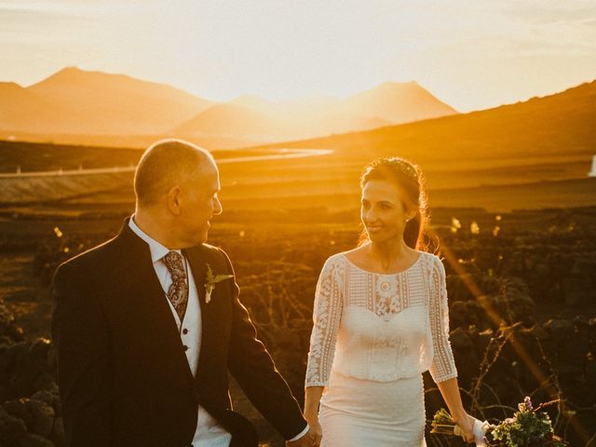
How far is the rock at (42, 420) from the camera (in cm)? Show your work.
Endpoints: (40, 400), (40, 435)
Real span ~ 27.2 cm
Span in pixels = 435 - 400 = 35 px
Focal length ~ 750 px
Distance = focal length * real span / span in pixels = 750 * 27.2 / 35 = 582.9 cm
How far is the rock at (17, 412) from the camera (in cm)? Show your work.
Endpoints: (1, 405), (29, 421)
Real span ~ 25.2 cm
Span in pixels = sqrt((29 - 1)**2 + (421 - 405)**2) = 32 px
Distance = focal length * real span / span in pixels = 750 * 25.2 / 32 = 590.6 cm
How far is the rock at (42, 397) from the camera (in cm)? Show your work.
Endpoints: (32, 395), (55, 403)
Real span ~ 20.4 cm
Span in pixels = sqrt((55 - 32)**2 + (403 - 395)**2) = 24 px
Distance = focal length * real span / span in pixels = 750 * 20.4 / 24 = 637.5 cm
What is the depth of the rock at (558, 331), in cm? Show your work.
Endpoints: (543, 330), (575, 330)
Real span ~ 34.5 cm
Span in pixels = 575 - 543 = 32 px
Distance = focal length * real span / span in pixels = 750 * 34.5 / 32 = 808.6 cm
